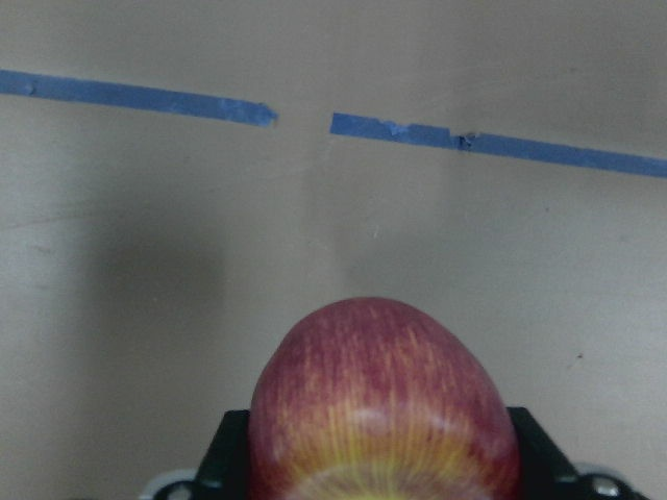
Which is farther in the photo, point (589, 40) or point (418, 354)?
point (589, 40)

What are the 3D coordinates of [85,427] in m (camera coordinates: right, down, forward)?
(-0.126, 0.088, 0.243)

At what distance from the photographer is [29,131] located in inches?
8.50

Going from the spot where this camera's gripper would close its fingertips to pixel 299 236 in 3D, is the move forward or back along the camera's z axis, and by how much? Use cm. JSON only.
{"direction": "forward", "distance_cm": 8.0}

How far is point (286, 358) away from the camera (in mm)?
152

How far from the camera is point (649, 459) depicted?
0.958 ft

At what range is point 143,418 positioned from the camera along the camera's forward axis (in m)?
0.246

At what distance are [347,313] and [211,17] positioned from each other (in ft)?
0.496

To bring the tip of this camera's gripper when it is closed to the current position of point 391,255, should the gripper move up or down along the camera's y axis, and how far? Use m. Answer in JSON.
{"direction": "up", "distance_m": 0.056}

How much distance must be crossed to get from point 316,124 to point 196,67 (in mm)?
60

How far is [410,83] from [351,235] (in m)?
0.079

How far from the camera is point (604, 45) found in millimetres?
244

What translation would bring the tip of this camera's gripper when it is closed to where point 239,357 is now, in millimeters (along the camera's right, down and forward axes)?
(-62, -3, 87)

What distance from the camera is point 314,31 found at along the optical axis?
0.735 feet

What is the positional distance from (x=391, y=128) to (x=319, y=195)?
48 millimetres

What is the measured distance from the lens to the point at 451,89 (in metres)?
0.237

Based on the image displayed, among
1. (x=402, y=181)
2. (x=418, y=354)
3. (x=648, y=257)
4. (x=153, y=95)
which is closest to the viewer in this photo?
(x=418, y=354)

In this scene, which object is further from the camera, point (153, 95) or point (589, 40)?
point (589, 40)

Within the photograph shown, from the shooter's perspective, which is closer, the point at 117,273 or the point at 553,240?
the point at 117,273

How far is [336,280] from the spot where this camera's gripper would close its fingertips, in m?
0.097

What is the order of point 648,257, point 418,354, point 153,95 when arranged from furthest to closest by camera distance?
point 648,257
point 153,95
point 418,354

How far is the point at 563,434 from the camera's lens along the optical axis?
28.0 cm

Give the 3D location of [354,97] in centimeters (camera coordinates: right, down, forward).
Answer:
(0.9, -7.4, 23.2)

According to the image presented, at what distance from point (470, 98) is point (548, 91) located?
0.041 meters

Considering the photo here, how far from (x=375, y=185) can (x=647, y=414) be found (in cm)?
21.5

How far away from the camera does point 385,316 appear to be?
0.157 m

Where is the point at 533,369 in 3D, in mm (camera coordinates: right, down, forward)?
(110, 66, 270)
